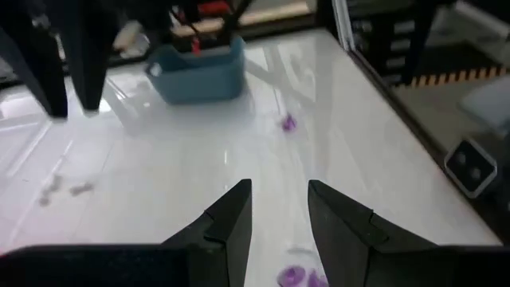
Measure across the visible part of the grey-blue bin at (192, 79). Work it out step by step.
Actual size: about 14.1 cm
Opposite edges: (149, 78), (243, 66)
Size in pixels = sqrt((243 - 149)^2 + (78 - 66)^2) = 95 px
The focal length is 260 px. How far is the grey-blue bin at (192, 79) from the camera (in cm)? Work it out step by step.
Depth = focal length * actual size / size in pixels = 260 * 14.1 / 95 = 38.6 cm
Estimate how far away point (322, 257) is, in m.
0.089
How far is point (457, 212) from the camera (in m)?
0.233
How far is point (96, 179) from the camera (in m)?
0.326
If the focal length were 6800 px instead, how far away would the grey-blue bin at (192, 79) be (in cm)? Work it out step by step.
Depth = focal length * actual size / size in pixels = 6800 * 14.1 / 95 = 1009.3 cm
